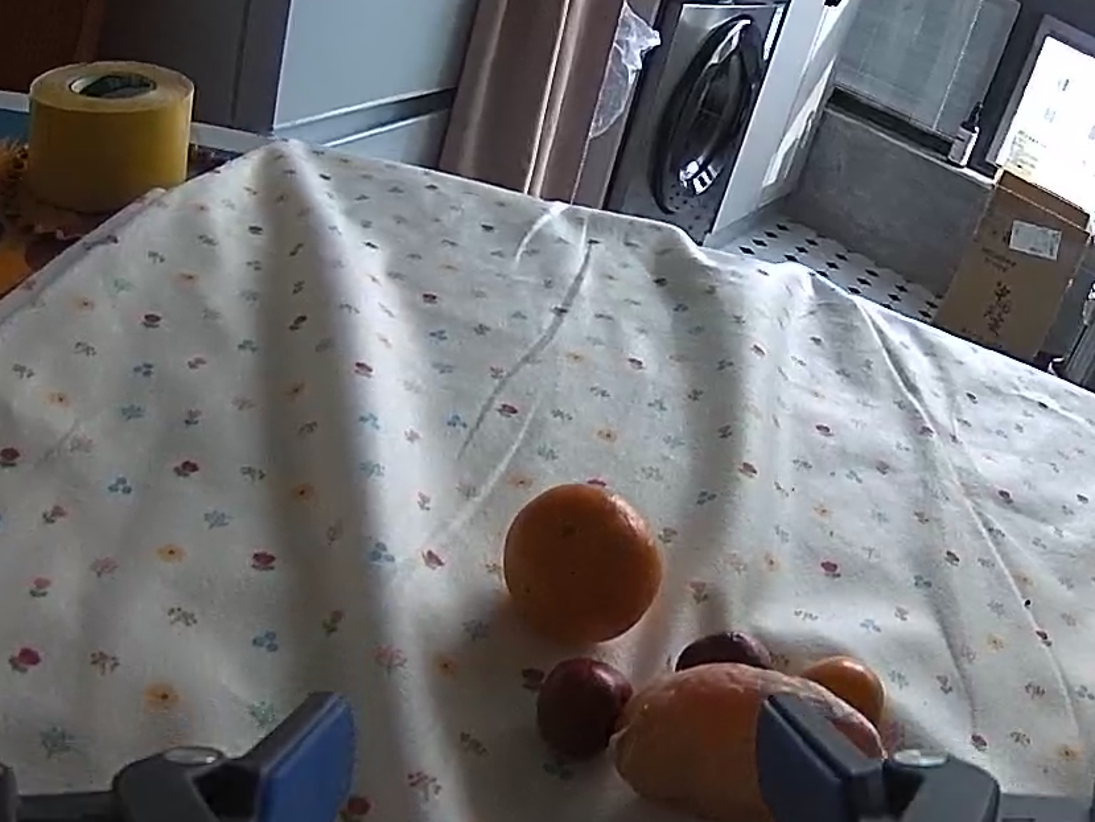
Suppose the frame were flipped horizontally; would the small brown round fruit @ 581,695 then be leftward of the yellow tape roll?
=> Yes
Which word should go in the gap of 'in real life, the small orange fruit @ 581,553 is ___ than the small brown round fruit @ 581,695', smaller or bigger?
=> Bigger
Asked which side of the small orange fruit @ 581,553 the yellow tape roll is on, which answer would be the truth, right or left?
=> Left
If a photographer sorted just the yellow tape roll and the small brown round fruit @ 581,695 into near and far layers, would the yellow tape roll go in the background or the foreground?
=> The background
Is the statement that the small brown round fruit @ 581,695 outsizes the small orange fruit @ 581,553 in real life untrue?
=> Yes
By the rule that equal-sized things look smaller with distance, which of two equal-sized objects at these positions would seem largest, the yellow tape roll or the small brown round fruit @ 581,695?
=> The small brown round fruit
